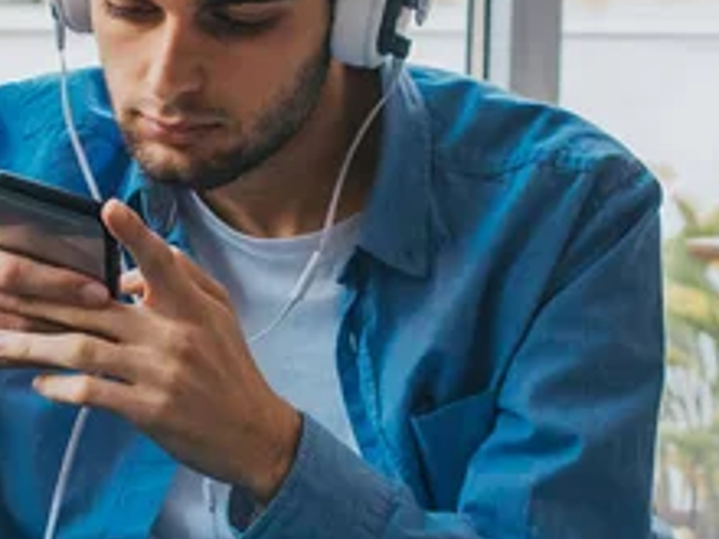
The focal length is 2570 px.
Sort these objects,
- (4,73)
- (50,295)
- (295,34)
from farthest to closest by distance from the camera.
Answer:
(4,73) → (295,34) → (50,295)

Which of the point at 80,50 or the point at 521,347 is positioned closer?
the point at 521,347

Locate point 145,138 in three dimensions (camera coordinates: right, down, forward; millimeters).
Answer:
(-132, -81, 1589)

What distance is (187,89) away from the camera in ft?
5.17

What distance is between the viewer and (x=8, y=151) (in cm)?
178

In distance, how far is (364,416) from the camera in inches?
65.6

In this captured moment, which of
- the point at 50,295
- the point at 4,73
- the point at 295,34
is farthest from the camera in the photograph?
the point at 4,73

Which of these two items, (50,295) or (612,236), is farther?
(612,236)

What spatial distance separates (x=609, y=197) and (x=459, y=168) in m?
0.11

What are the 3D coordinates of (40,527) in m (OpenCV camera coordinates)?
(-0.21, 0.17, 1.69)

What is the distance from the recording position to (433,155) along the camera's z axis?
5.66ft

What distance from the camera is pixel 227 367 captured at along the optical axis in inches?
53.2

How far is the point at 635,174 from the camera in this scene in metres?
1.70

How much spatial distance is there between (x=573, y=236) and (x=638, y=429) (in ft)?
0.47

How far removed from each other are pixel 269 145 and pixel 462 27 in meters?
1.08

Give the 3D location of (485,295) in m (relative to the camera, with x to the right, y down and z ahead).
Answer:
(0.08, 0.02, 1.67)

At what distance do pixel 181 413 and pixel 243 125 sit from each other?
0.32 meters

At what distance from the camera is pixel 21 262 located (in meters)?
1.36

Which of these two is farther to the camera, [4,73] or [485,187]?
[4,73]

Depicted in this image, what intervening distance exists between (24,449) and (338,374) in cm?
21

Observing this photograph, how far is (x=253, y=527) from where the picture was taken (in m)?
1.38

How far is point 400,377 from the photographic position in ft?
5.42

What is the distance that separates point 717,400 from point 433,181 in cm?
153
